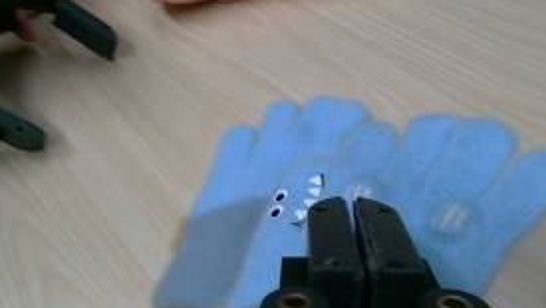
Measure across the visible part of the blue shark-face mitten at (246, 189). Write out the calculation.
Real size ~ 13.5 cm
Edges: (155, 304), (320, 98)
Size in the image = sqrt((320 - 155)**2 + (304 - 98)**2) = 264 px
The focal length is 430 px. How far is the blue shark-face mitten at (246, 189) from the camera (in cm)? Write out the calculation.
Distance from the camera = focal length * real size / size in the image = 430 * 13.5 / 264 = 22.0 cm
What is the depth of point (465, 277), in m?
0.172
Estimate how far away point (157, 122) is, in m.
0.252
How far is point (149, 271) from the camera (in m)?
0.198
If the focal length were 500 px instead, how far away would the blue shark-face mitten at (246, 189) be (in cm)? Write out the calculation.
Distance from the camera = focal length * real size / size in the image = 500 * 13.5 / 264 = 25.6 cm
